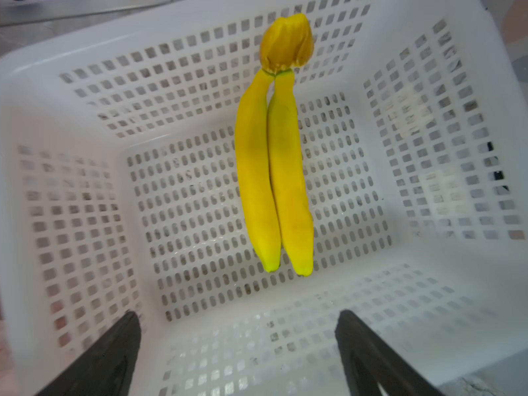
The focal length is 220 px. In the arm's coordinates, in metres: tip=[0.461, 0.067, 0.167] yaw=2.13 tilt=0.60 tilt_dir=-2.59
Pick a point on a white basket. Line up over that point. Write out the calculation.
White basket: pixel (14, 86)
Spot straight below the gripper: (239, 267)
Offset right in the picture ≈ -0.153 m
Offset up in the picture ≈ 0.124 m
Picture right, in the arm's axes = (cos(yaw), sin(yaw)) = (cos(2.13), sin(2.13)) = (-0.531, 0.848)
Picture up, in the arm's axes = (-sin(yaw), cos(yaw)) = (-0.848, -0.531)
Move = offset right * picture right + offset up * picture up = -0.153 * (-0.531, 0.848) + 0.124 * (-0.848, -0.531) = (-0.024, -0.196) m
New position = tip + move = (0.461, 0.067) + (-0.024, -0.196) = (0.437, -0.129) m
Distance to move = sqrt((-0.024)^2 + (-0.196)^2) = 0.197 m
Lined up already (within 0.02 m)? 0.197 >= 0.02, so no
